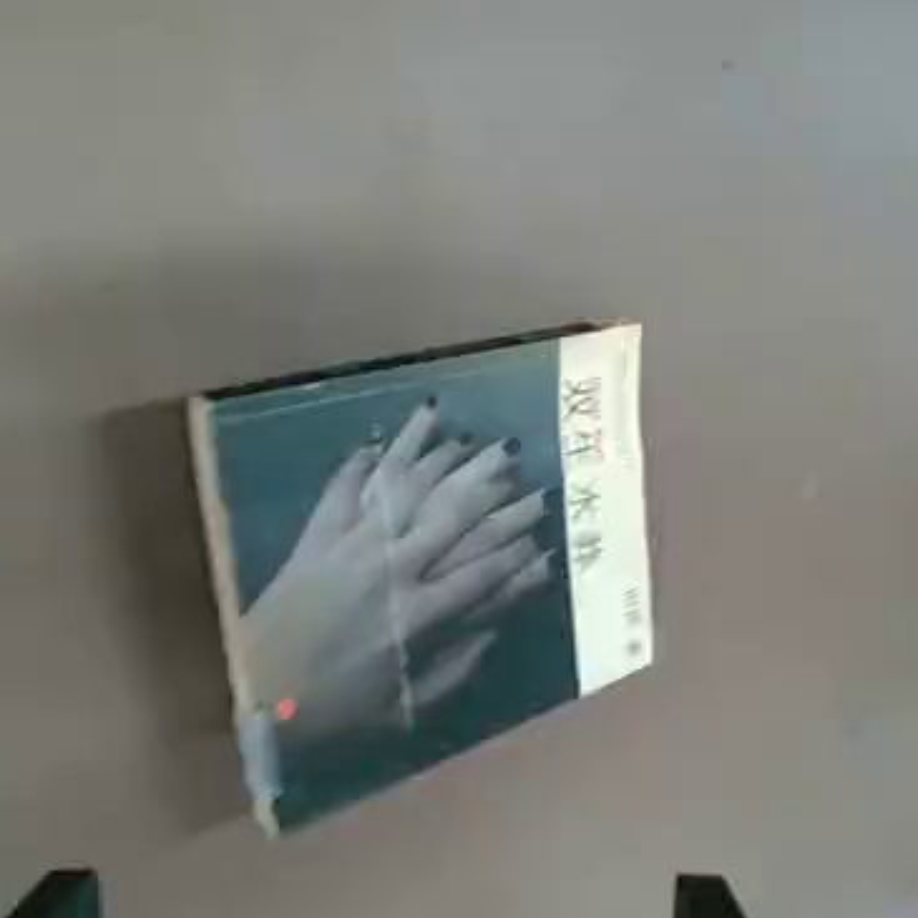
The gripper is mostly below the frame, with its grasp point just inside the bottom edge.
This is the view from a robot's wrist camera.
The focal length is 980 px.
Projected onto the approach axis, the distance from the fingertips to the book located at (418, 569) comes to 23.1 centimeters.
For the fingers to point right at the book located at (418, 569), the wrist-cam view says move up.
